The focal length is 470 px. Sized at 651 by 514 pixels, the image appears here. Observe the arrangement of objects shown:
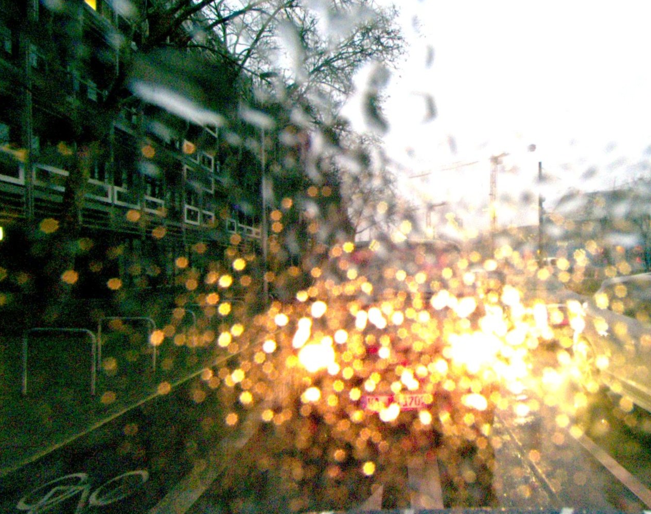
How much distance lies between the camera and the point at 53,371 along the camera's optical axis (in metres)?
8.93

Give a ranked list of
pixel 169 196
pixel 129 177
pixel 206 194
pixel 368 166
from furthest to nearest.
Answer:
pixel 206 194 → pixel 169 196 → pixel 129 177 → pixel 368 166

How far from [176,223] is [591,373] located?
2729cm

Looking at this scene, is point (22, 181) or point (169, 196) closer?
point (22, 181)

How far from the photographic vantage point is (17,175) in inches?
710

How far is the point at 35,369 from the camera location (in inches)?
358

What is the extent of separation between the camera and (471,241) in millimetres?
61601

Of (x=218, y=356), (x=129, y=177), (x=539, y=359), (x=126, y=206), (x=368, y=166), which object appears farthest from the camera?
(x=129, y=177)

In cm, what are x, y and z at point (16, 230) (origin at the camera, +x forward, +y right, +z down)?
(2265, -1255, -105)

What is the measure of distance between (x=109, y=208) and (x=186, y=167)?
8.44 m

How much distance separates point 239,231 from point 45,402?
34095mm

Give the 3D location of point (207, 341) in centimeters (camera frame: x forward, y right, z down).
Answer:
(1214, -269, 209)

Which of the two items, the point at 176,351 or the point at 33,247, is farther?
the point at 33,247

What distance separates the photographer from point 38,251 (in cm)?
2514

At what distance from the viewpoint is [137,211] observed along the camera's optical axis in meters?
27.4

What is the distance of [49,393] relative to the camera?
7.28 metres

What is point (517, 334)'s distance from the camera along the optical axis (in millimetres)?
9101

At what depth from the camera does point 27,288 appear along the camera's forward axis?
2642 centimetres

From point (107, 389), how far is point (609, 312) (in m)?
6.90

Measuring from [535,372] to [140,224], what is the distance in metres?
21.7

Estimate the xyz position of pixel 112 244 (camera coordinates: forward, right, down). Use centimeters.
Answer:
(2566, -1003, -54)

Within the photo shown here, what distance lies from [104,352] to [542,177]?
34129 mm

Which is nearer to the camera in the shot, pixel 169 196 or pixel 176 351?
pixel 176 351
